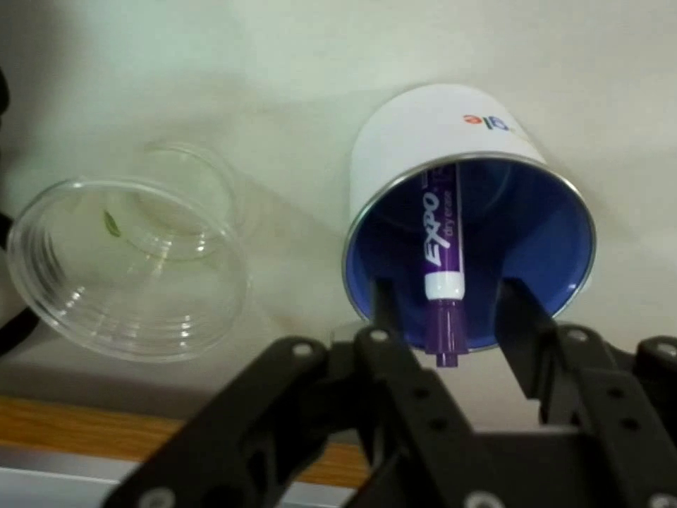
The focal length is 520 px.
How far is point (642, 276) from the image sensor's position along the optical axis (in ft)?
1.016

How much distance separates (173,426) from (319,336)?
110mm

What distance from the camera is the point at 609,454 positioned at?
0.256ft

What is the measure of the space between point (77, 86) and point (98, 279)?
0.091 meters

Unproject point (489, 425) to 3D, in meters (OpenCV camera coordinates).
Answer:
(0.117, 0.133, 0.400)

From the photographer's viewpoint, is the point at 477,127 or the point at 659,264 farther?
the point at 659,264

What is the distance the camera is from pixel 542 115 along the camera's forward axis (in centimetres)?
25.0

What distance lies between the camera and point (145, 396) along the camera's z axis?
0.370m

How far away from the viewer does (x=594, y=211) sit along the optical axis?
28.3 cm

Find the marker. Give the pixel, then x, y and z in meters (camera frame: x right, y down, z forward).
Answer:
(445, 282), at (0.047, 0.013, 0.225)

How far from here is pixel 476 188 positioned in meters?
0.269

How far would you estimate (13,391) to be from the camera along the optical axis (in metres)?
0.364

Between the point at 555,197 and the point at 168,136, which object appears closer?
the point at 555,197

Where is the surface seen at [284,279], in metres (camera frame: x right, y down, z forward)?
(-0.032, 0.015, 0.310)

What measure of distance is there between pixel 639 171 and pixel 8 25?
1.012 feet

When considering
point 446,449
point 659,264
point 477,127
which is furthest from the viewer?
point 659,264

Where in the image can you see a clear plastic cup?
[128, 268]

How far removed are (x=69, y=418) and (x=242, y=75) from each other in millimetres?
182

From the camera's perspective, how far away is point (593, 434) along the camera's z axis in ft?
0.284
